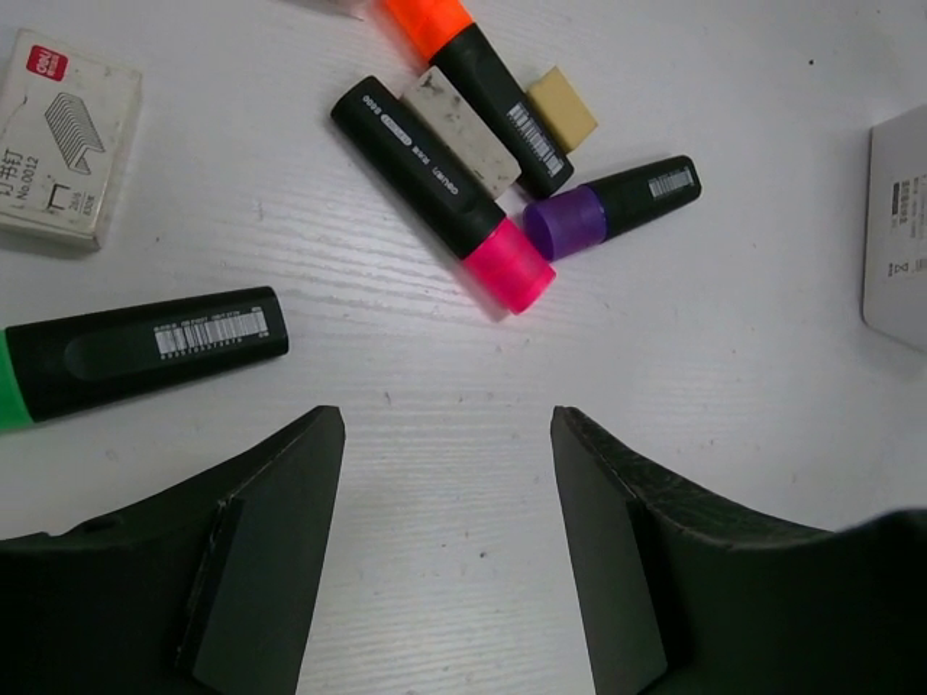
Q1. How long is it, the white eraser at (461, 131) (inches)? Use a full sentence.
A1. The actual length of the white eraser at (461, 131) is close to 2.1 in.

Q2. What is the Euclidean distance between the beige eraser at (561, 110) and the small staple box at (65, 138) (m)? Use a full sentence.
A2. A straight line from the beige eraser at (561, 110) to the small staple box at (65, 138) would be 0.182 m long.

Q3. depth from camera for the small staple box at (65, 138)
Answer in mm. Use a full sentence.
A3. The camera is separated from the small staple box at (65, 138) by 159 mm.

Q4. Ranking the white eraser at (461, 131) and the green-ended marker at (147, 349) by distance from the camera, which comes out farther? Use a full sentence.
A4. In terms of distance to the camera, between the white eraser at (461, 131) and the green-ended marker at (147, 349) the larger belongs to the white eraser.

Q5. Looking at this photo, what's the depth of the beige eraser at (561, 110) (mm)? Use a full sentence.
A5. From where the picture was taken, the beige eraser at (561, 110) is about 244 mm away.

